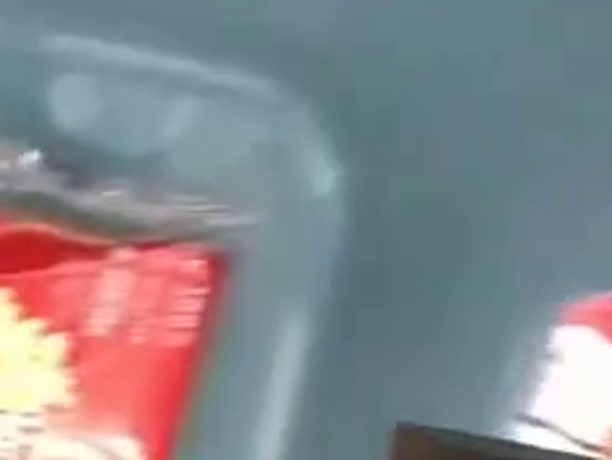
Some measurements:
**Question:** Please tell me the depth of the point at column 198, row 101 as seen from the camera. Reply in plain English.
**Answer:** It's about 0.216 meters away.

**Question:** What's the distance to the point at column 508, row 432 from the camera position? Reply in plain English.
**Answer:** Depth: 0.191 meters.

**Question:** How far off is the point at column 103, row 153 from whoever took this picture? Reply in plain English.
**Answer:** Roughly 0.210 meters.

**Question:** Give the depth of the point at column 429, row 166 relative to the camera. Reply in plain English.
**Answer:** I'd estimate 0.203 meters.

**Question:** Quick one: depth of the point at column 379, row 345? Reply in plain English.
**Answer:** Estimated at 0.217 meters.

